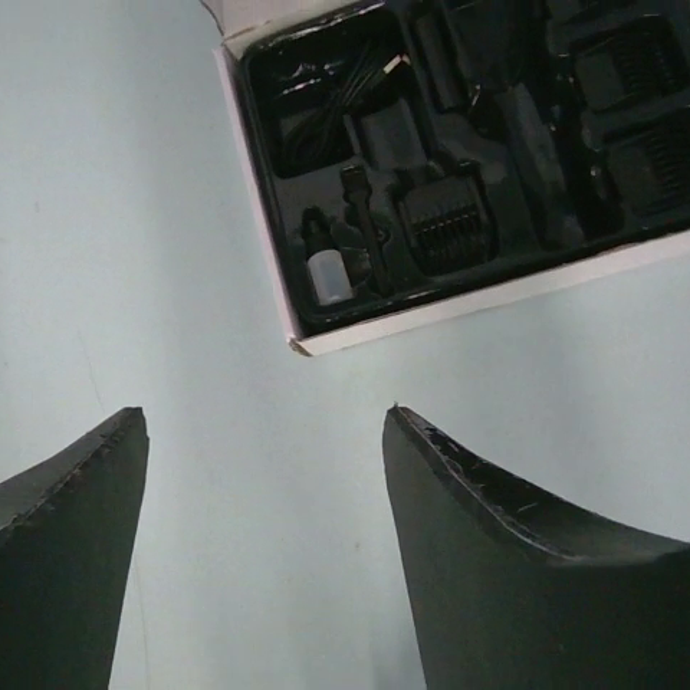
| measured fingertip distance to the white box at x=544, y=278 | 25.7 cm |
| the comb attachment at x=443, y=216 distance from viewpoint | 36.1 cm |
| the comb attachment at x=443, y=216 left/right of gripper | right |
